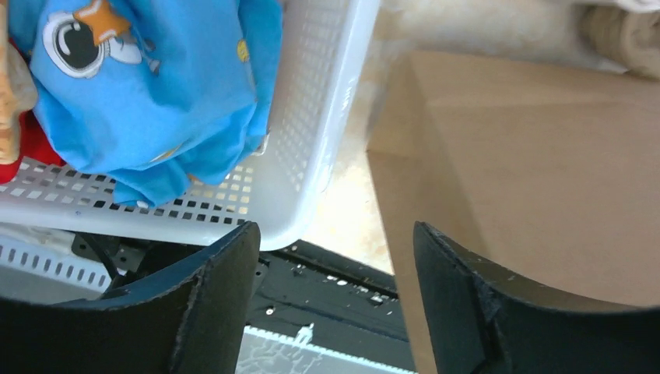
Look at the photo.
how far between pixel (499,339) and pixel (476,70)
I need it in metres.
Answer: 0.261 m
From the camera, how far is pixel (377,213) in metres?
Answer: 0.398 m
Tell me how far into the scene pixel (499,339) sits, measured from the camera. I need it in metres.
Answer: 0.072 m
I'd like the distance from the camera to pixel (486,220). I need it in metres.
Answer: 0.173 m
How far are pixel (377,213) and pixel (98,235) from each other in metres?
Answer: 0.303 m
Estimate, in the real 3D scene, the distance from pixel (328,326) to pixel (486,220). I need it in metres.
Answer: 0.347 m
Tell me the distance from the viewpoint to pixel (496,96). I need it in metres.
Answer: 0.256 m
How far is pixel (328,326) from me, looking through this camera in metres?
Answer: 0.460 m
